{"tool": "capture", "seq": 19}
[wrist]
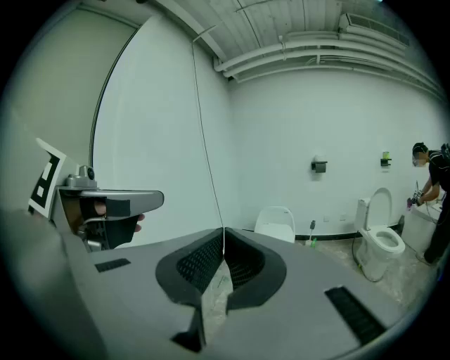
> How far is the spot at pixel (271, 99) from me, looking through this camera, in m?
1.26 metres
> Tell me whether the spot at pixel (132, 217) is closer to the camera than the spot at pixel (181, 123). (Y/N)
Y
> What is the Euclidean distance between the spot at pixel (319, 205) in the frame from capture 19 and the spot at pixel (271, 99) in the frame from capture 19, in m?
1.61 metres
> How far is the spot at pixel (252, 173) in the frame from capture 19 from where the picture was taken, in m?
1.51 metres
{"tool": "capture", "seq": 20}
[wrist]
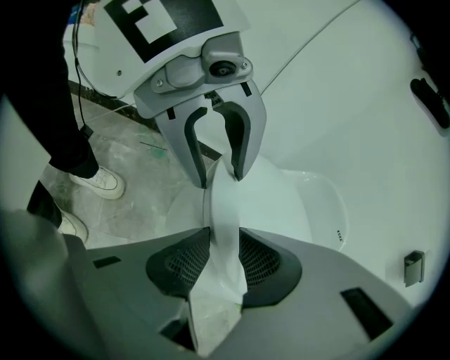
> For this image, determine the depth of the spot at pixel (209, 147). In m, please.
0.74 metres
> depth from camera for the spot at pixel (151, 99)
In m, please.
0.06 metres
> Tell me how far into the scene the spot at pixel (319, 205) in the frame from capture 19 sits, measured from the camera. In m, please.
1.12 metres
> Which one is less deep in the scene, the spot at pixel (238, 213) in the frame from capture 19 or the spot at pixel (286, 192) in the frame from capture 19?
the spot at pixel (286, 192) in the frame from capture 19
